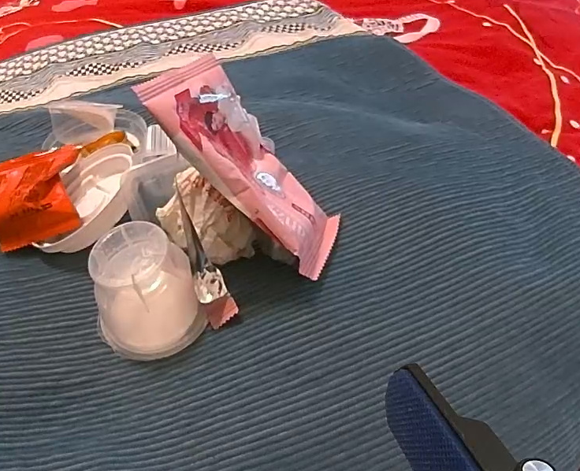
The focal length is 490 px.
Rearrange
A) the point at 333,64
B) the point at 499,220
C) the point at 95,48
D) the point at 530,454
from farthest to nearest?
1. the point at 95,48
2. the point at 333,64
3. the point at 499,220
4. the point at 530,454

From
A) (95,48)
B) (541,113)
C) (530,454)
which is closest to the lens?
(530,454)

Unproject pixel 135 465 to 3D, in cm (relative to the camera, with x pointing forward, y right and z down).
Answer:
(20.0, -6.7, 10.9)

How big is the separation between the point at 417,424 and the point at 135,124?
353 mm

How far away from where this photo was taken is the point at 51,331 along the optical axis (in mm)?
253

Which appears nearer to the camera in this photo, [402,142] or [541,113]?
[402,142]

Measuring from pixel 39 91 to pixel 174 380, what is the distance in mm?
427

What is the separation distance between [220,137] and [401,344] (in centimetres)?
14.1

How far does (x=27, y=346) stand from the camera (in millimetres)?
245

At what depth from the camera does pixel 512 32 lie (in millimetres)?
599

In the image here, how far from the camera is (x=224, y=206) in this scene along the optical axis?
25.8 centimetres

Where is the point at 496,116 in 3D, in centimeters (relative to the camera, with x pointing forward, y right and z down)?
(40.7, 19.2, -10.5)

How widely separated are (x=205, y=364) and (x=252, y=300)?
0.145 feet

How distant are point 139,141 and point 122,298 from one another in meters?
0.189

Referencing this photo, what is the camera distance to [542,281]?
0.264 m

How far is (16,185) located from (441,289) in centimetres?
28.9

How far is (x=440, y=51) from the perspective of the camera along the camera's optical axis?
54.5 cm

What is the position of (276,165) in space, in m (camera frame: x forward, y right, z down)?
(0.280, -0.007, -0.040)

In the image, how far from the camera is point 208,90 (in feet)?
0.804

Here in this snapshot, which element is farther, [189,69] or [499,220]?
[499,220]

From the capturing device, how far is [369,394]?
0.730ft

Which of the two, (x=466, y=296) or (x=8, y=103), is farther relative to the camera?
(x=8, y=103)

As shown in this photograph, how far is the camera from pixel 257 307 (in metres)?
0.260
